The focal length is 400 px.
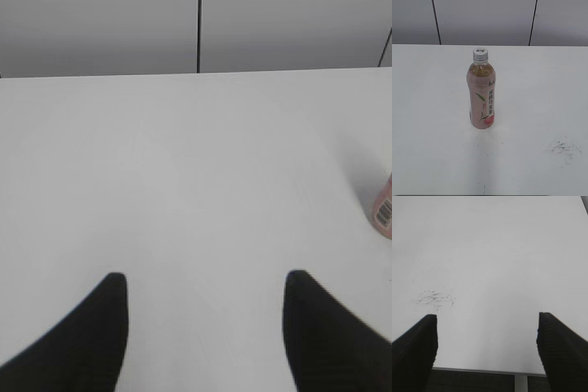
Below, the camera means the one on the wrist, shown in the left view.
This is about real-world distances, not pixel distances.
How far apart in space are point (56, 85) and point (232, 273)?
1.435 feet

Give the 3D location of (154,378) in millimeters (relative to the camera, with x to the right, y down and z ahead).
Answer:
(-33, 144, 325)

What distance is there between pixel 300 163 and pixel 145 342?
0.981ft

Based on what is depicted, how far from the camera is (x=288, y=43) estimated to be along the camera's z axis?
711 mm

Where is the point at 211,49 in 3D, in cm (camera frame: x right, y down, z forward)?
(2.7, -26.2, 71.1)

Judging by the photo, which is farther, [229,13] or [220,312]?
[229,13]

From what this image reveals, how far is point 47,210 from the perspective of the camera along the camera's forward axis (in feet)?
1.471

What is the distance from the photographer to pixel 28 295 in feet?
1.226

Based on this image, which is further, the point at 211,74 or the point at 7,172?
the point at 211,74

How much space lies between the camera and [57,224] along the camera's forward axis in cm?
43.4

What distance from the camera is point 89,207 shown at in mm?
454

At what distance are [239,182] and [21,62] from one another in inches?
18.64

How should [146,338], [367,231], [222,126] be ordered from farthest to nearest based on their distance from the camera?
[222,126]
[367,231]
[146,338]

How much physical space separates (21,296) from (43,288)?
1.9 centimetres

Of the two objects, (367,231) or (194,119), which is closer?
(367,231)

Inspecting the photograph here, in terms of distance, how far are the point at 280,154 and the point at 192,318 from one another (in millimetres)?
264

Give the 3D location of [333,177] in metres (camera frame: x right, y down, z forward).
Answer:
(0.173, -0.023, 0.502)

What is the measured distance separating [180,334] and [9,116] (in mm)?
409

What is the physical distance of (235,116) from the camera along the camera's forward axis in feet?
1.944

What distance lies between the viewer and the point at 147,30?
682 millimetres

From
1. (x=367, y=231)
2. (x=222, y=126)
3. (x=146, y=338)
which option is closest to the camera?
(x=146, y=338)

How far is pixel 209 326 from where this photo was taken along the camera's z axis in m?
0.357

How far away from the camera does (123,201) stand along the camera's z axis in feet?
1.515
